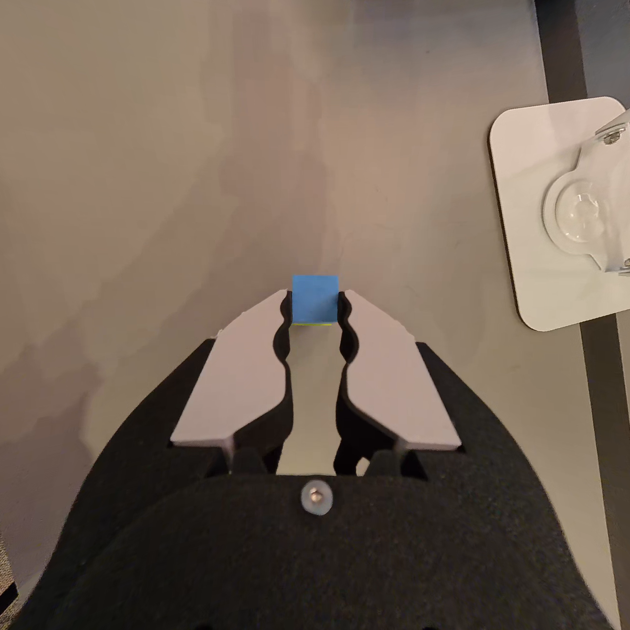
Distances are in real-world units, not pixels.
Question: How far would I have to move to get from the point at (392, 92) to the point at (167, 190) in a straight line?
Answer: approx 23 centimetres

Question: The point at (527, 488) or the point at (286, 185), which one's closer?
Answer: The nearer one is the point at (527, 488).

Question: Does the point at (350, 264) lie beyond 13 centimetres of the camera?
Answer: yes

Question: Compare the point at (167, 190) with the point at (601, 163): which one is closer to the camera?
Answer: Looks like the point at (167, 190).

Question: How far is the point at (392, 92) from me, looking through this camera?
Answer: Its depth is about 25 centimetres.

